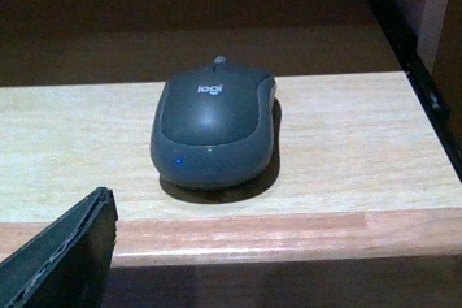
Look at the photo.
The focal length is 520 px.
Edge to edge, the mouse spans 54 mm.
